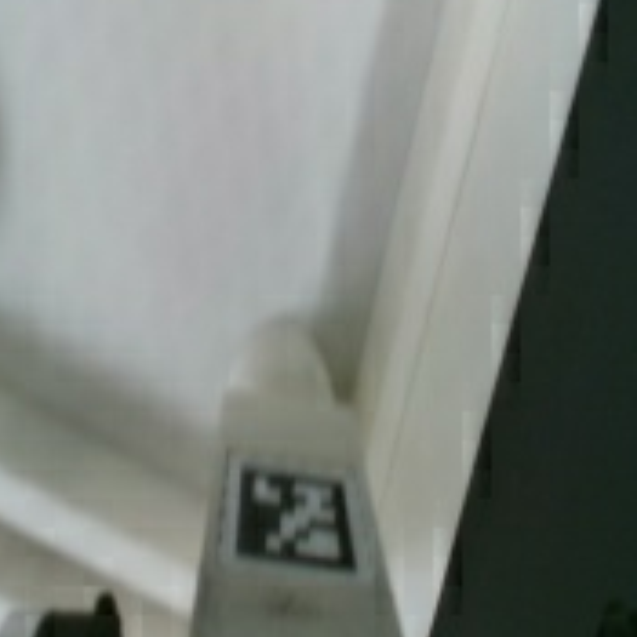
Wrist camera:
Operator: pixel (205, 23) further from lens than pixel (434, 635)
(yes/no)
Robot: No
Operator: Is pixel (438, 74) at a shallower depth than pixel (362, 595)? (yes/no)
Robot: No
Operator: In the actual world, pixel (362, 595) is how far from pixel (205, 23)? I need it in cm. Tell me briefly.
Robot: Straight line: 9.8 cm.
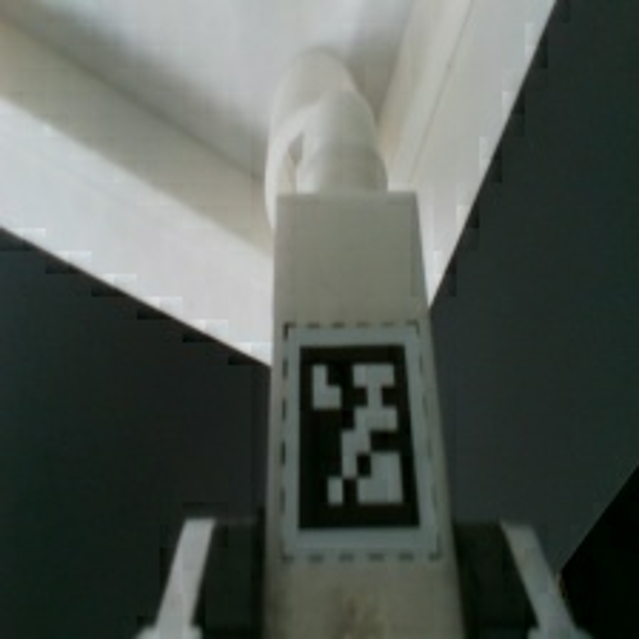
Operator: pixel (617, 47) further from lens than pixel (104, 423)
(yes/no)
Robot: No
Operator: Is pixel (203, 417) at a shallower depth than pixel (623, 81)? (yes/no)
Robot: No
Operator: In the actual world, pixel (623, 81) is how far from pixel (617, 47)? I need it in cm. Tell me briefly.
Robot: Straight line: 0.8 cm.
